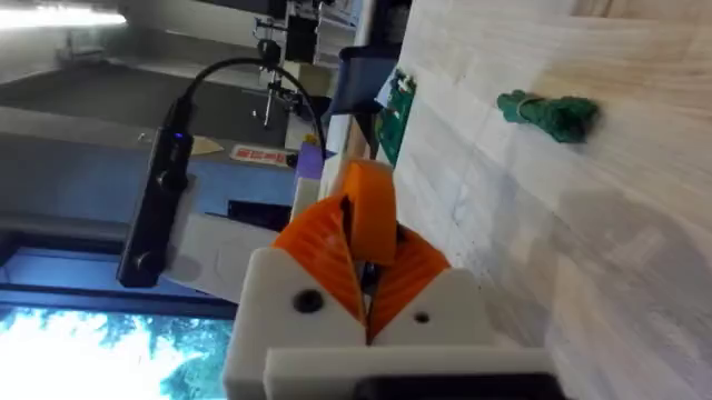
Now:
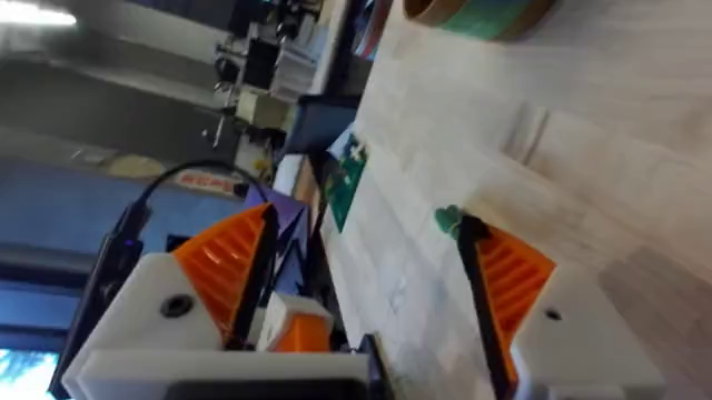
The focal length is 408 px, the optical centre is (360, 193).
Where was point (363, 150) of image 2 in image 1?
[410, 81]
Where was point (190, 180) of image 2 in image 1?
[245, 154]
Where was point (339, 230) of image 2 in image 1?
[393, 165]
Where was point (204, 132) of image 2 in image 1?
[253, 113]
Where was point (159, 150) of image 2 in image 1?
[213, 135]
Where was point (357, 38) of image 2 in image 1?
out of view
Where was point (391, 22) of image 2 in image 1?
out of view
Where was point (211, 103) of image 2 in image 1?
[258, 86]
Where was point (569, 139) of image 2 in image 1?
out of view
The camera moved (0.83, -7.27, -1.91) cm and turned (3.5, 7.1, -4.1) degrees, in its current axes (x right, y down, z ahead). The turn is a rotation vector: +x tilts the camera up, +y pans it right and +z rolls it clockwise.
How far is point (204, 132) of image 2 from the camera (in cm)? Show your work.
Same point in image 1: (253, 113)
Lens distortion: small
Without the rotation = (253, 113) rotated by (-3.5, -7.1, 4.1) degrees = (204, 126)
Shift in y = 126 - 132 = -6 px, too small to triangulate
Estimated depth ≈ 667.6 cm
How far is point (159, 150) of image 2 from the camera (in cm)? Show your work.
Same point in image 1: (213, 135)
Lens distortion: small
Without the rotation = (213, 135) rotated by (-3.5, -7.1, 4.1) degrees = (158, 145)
Shift in y = 145 - 150 = -5 px, too small to triangulate
Estimated depth ≈ 608.5 cm
